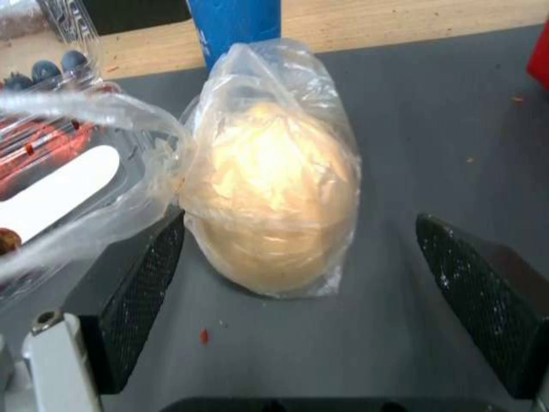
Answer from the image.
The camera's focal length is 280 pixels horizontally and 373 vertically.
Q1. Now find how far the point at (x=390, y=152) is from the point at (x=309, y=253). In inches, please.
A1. Straight line: 4 inches.

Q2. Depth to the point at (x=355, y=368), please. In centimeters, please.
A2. That's 12 centimeters.

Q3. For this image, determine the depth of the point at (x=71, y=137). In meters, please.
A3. Close to 0.23 meters.

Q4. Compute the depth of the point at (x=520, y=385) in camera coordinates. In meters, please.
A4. 0.07 meters from the camera.

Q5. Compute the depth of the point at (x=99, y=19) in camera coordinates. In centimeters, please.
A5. 41 centimeters from the camera.

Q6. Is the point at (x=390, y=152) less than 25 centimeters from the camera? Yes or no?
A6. Yes

